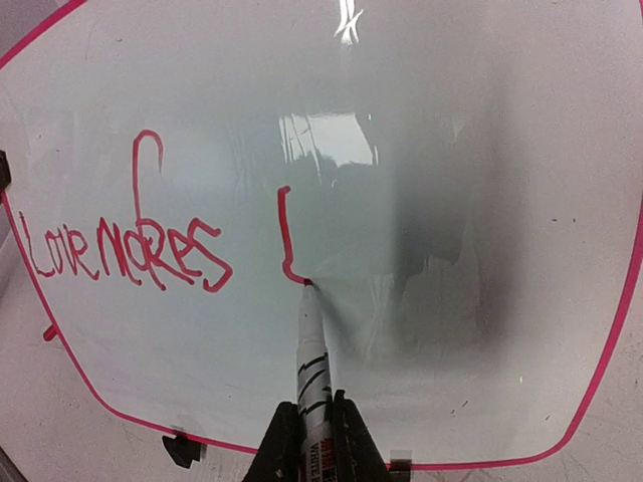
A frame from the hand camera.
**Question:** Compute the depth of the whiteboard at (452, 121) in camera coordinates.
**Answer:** 9.9 centimetres

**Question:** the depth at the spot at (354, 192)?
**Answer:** 11.7 centimetres

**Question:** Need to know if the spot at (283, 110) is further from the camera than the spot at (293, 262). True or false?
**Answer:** false

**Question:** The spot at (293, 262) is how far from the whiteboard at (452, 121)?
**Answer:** 7.8 centimetres

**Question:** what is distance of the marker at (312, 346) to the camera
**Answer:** 10.7 centimetres

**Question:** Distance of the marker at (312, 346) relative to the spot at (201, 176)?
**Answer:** 7.6 centimetres

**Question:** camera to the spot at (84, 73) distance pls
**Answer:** 12.0 centimetres

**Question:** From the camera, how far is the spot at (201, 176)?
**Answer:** 12.8 centimetres

